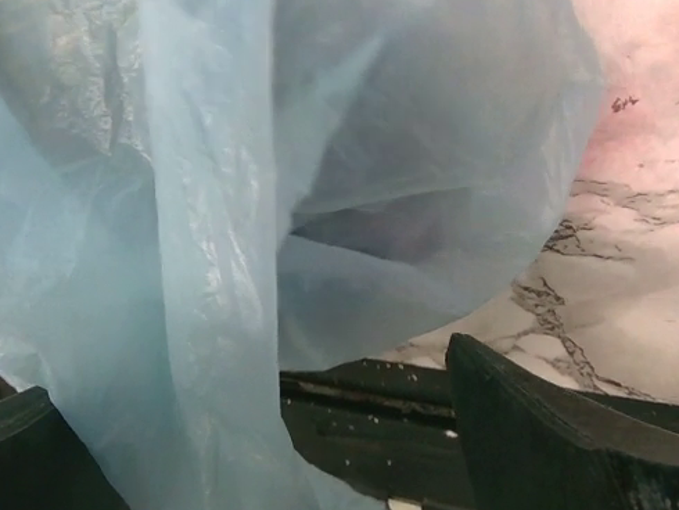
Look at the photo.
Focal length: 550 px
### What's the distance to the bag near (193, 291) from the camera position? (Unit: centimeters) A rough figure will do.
Depth: 12 cm.

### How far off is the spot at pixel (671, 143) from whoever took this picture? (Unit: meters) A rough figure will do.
Maybe 0.18 m.

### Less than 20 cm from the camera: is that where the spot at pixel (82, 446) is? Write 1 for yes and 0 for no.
1

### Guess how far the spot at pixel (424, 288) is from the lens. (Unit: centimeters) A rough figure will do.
I'd estimate 21 cm.

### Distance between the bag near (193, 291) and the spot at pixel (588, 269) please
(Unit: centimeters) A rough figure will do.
About 15 cm.

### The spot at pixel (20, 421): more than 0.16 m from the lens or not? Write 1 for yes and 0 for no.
0

